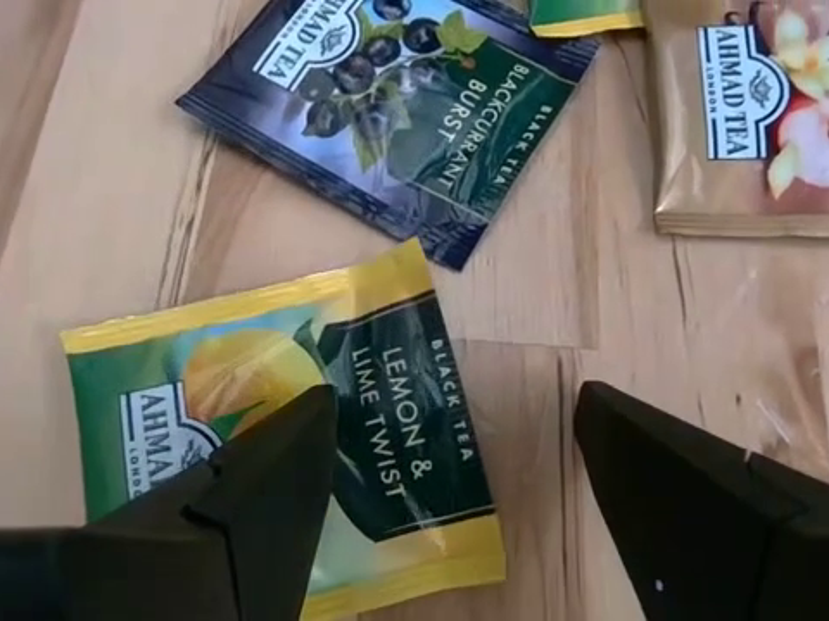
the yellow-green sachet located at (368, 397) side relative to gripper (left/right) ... left
